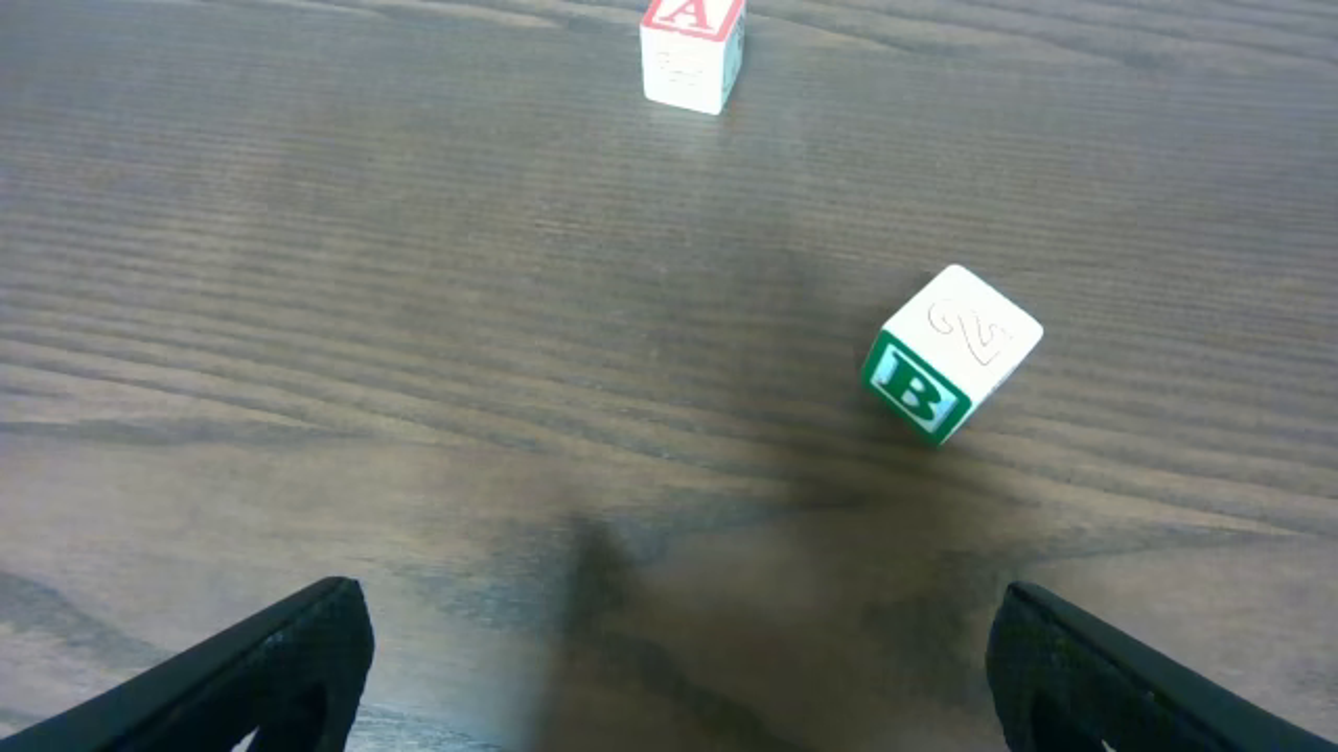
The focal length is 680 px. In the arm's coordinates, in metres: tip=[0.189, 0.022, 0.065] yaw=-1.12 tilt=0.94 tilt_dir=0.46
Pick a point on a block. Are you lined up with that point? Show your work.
Block: pixel (954, 343)
Where the gripper would land if lowered straight down: (672, 668)
Offset right in the image ≈ 0.071 m
Offset up in the image ≈ 0.073 m
Image right, in the arm's axes = (cos(yaw), sin(yaw)) = (cos(-1.12), sin(-1.12)) = (0.436, -0.900)
Image up, in the arm's axes = (-sin(yaw), cos(yaw)) = (0.900, 0.436)
Move = offset right × image right + offset up × image up = 0.071 × (0.436, -0.900) + 0.073 × (0.900, 0.436) = (0.097, -0.032) m
Target = tip + move = (0.189, 0.022) + (0.097, -0.032) = (0.286, -0.010) m
Length of the move = √(0.097² + (-0.032)²) = 0.102 m
Lined up (within 0.02 m)? 0.102 ≥ 0.02, so no
